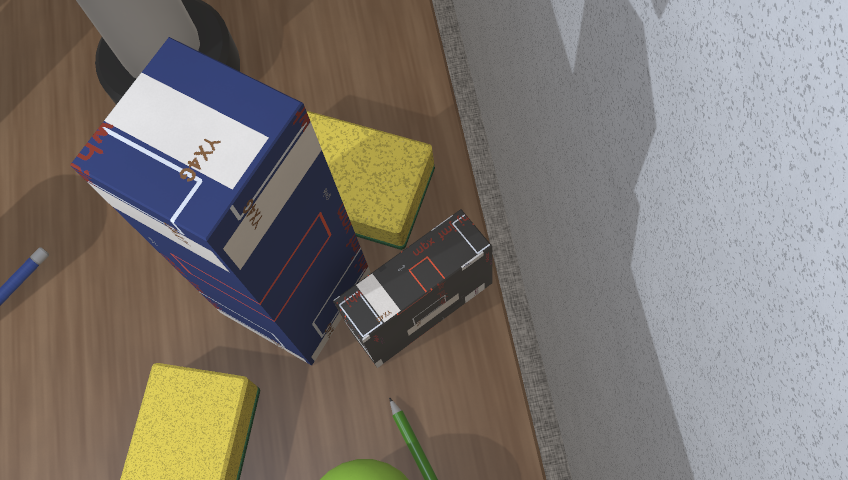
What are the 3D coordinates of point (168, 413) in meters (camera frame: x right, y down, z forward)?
(-0.150, 0.102, 0.514)

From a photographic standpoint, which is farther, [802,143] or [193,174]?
[193,174]

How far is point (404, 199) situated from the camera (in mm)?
553

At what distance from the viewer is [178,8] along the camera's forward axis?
0.563 m

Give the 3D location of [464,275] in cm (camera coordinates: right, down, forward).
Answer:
(2.4, 2.1, 51.0)

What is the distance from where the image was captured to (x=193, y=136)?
36.5 cm

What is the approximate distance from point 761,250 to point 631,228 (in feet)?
0.758

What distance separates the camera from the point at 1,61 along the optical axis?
0.653 meters

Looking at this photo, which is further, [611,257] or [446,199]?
[611,257]

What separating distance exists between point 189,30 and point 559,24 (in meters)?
0.303

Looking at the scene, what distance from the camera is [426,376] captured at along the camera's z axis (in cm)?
54.4

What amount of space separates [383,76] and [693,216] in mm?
253

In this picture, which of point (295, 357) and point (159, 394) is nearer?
point (159, 394)

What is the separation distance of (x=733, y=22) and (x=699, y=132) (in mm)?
80

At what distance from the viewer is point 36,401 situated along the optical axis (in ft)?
1.826

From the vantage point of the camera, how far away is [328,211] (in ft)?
1.485

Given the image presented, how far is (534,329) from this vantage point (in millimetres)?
1395
